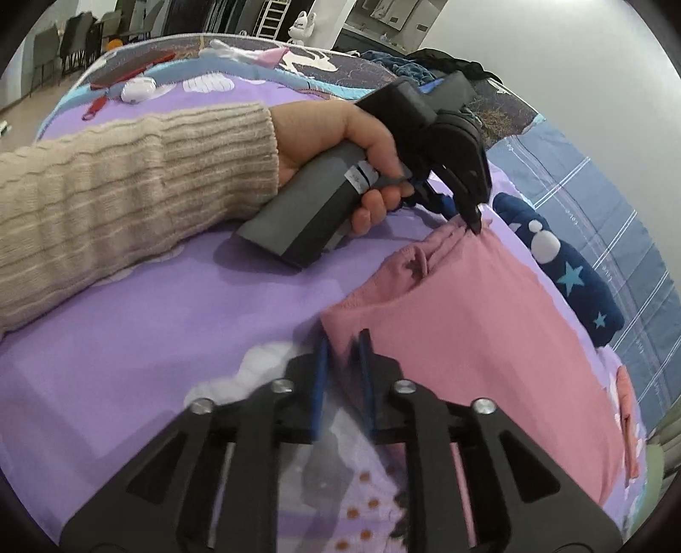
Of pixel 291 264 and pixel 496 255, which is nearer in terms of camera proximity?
pixel 291 264

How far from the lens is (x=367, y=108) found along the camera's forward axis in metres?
0.139

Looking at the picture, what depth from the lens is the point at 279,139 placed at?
0.412 ft

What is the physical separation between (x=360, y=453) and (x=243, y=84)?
46.1 cm

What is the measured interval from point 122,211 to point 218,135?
0.058m

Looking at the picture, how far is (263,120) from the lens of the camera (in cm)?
11.2

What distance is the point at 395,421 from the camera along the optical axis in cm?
6.8

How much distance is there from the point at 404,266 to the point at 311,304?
0.068 m

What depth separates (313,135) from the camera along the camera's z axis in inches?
5.11

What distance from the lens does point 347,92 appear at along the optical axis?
20.64 inches

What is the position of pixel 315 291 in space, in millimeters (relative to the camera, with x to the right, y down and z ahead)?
(-14, 12, 141)

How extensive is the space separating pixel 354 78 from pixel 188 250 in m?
0.711

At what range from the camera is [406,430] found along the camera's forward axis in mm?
65

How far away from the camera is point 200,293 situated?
11.4cm

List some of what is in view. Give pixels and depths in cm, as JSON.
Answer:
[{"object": "sock", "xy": [566, 272], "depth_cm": 32.8}, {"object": "pink garment", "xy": [490, 323], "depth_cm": 16.4}]

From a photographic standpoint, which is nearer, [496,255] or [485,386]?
[485,386]

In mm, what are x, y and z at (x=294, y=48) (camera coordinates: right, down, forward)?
(-141, -674, 572)

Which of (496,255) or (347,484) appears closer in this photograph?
(347,484)
